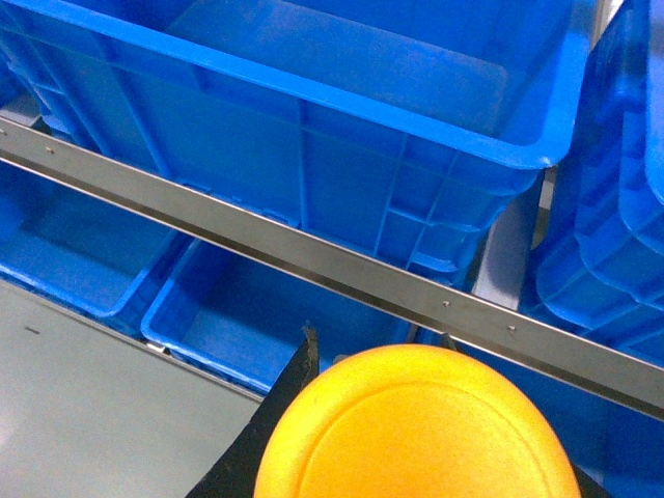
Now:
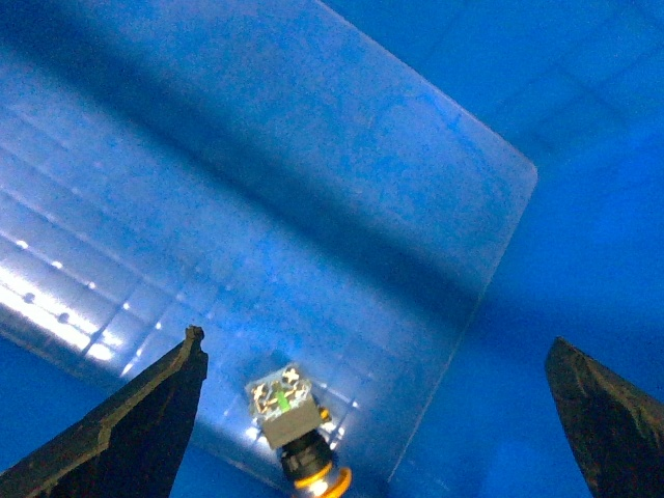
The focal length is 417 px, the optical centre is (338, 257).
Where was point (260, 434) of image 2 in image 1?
hidden
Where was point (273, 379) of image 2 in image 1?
hidden
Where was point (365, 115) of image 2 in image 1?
[382, 63]
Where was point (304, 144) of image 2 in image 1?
[349, 82]
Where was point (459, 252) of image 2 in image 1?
[464, 117]
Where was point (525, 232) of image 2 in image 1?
[505, 94]
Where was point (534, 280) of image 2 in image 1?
[511, 95]
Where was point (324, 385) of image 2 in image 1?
hidden
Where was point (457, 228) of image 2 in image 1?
[459, 106]
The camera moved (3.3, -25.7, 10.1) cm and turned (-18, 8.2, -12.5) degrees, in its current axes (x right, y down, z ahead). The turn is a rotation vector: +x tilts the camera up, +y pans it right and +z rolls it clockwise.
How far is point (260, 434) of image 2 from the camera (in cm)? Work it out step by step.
Same point in image 1: hidden, so can't triangulate
Depth ≈ 25.1 cm
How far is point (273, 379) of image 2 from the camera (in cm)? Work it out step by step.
Same point in image 1: hidden, so can't triangulate
Depth ≈ 23.0 cm
